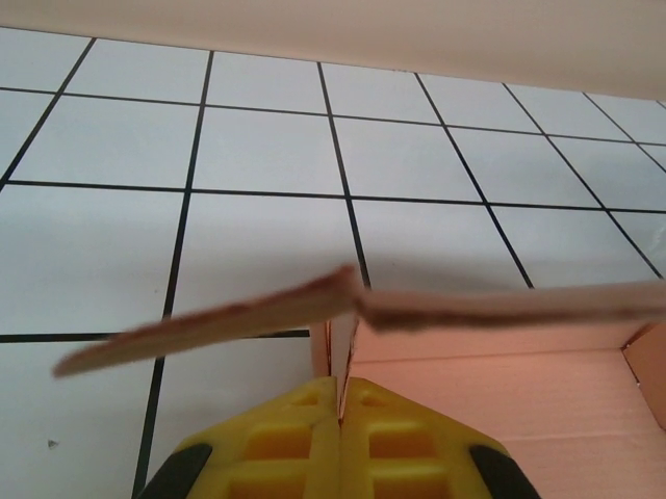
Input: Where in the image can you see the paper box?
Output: <500, 400>
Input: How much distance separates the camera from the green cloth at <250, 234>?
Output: I can't spot any green cloth.
